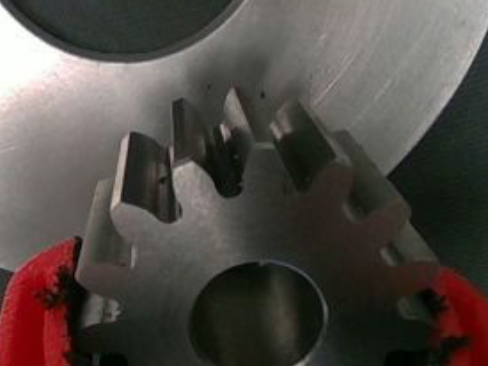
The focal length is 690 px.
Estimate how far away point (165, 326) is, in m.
0.08
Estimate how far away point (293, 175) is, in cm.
7.7
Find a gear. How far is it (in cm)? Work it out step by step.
Position in the image: (252, 331)
Edges: (84, 244), (430, 326)
Size in pixels = √((430 − 84)² + (326 − 244)²) = 356 px
Actual size ≈ 4.0 cm
Distance = focal length × actual size ÷ size in pixels = 690 × 4.0 ÷ 356 = 7.8 cm
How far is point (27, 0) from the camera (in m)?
0.12
